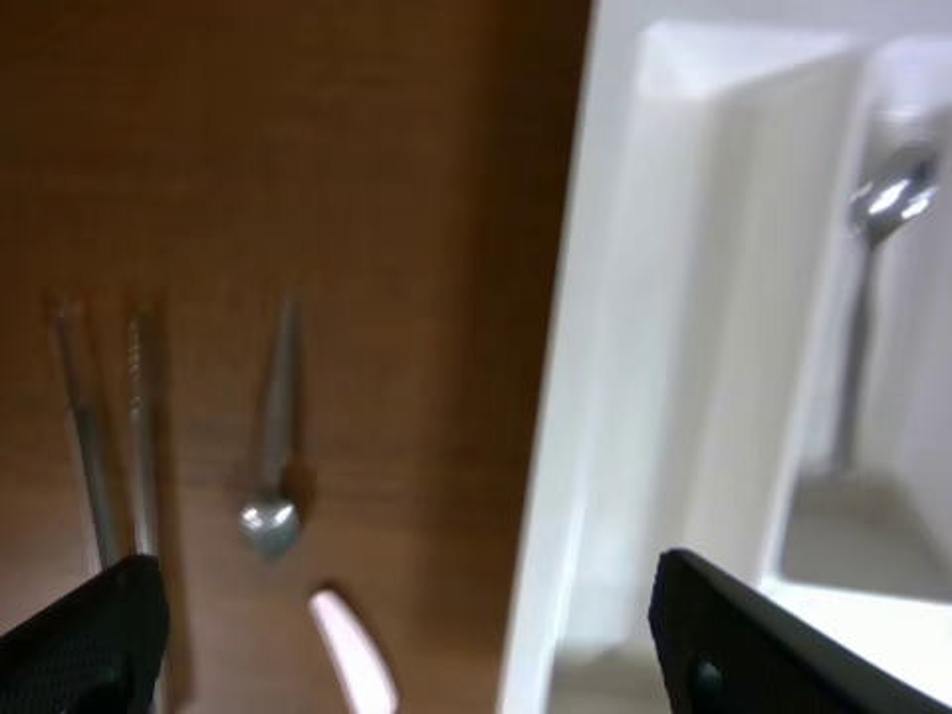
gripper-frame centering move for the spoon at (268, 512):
left: 7.1 cm; down: 13.3 cm
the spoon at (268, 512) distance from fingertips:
23.3 cm
